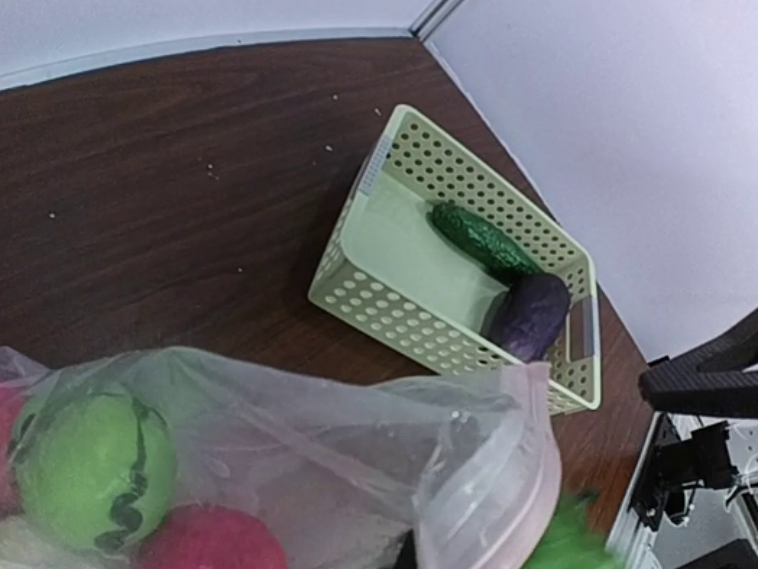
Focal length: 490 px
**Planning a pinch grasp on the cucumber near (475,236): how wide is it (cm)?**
4.1 centimeters.

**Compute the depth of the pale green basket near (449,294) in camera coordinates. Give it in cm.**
49.9 centimeters.

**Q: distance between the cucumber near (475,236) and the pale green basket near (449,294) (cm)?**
7.1 centimeters.

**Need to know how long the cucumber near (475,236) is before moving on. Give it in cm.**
12.6 centimeters.

